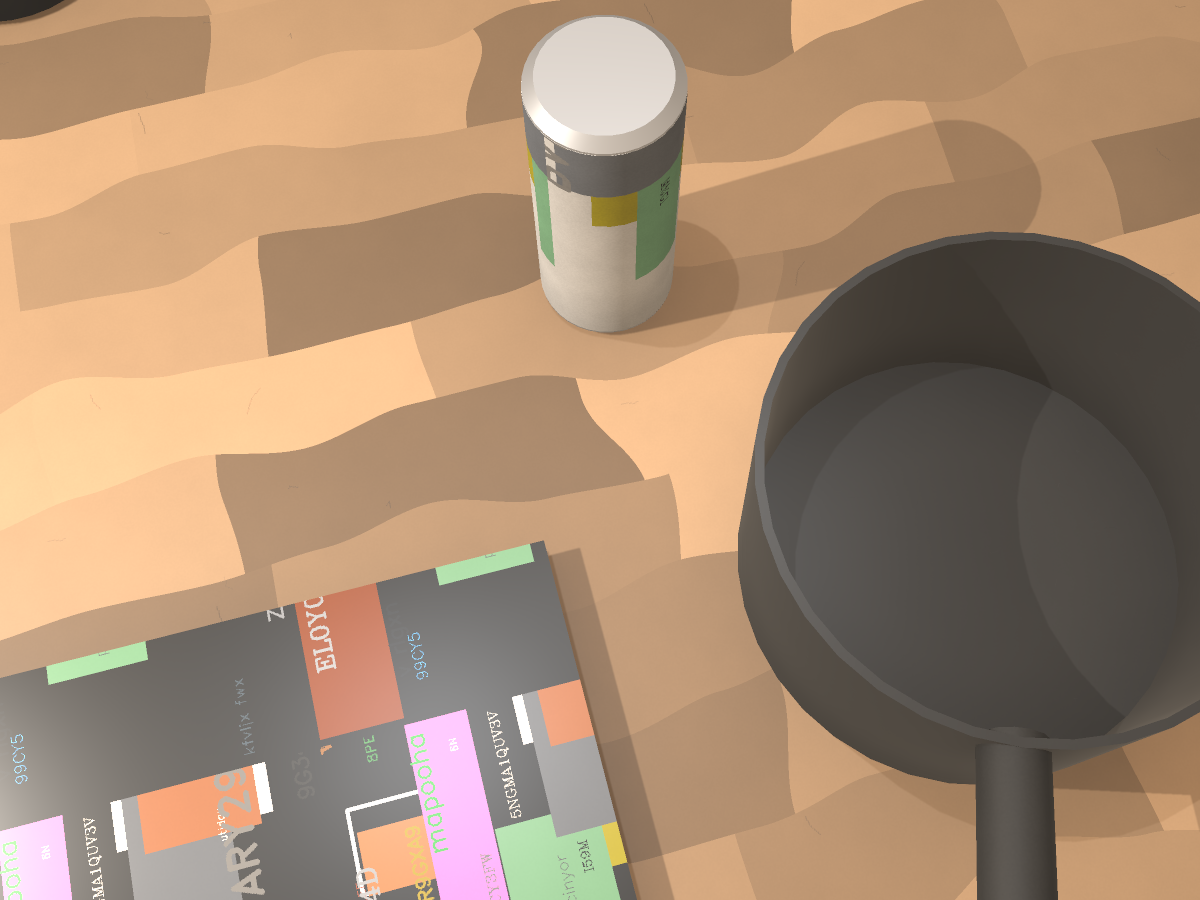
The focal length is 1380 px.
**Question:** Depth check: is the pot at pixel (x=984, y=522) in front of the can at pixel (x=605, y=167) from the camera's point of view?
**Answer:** no

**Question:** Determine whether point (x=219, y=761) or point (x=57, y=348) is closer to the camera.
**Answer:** point (x=219, y=761)

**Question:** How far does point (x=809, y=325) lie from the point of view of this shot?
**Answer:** approximately 44.5 centimetres

